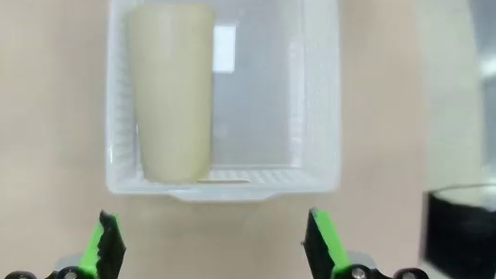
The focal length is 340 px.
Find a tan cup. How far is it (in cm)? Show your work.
Pixel: (169, 35)
Edge pixels: (170, 4), (170, 182)
Size in the image = 182 − 4 = 178 px
Physical size ≈ 15.9 cm
Depth = focal length × physical size / size in the image = 340 × 15.9 / 178 = 30.4 cm
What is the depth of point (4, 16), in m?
0.37
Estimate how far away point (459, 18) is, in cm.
135.5
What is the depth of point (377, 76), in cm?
39.1
